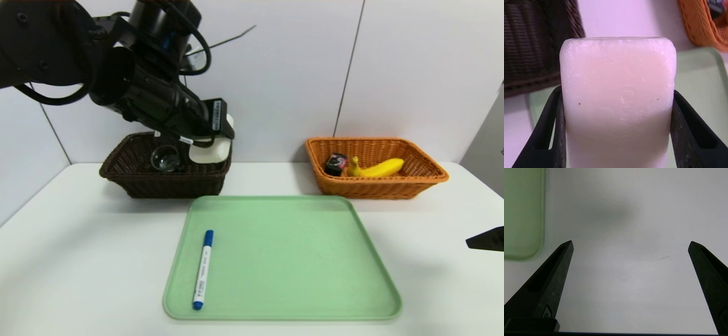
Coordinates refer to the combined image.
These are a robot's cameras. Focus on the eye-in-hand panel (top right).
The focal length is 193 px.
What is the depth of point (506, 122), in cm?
30.5
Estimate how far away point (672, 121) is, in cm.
11.5
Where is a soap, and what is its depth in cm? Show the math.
Pixel: (618, 108)
Edge pixels: (564, 109), (672, 108)
Apparent size = √((672 − 564)² + (109 − 108)²) = 108 px
Physical size ≈ 6.4 cm
Distance from the camera = focal length × physical size ÷ apparent size = 193 × 6.4 ÷ 108 = 11.4 cm
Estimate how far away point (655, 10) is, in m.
0.391
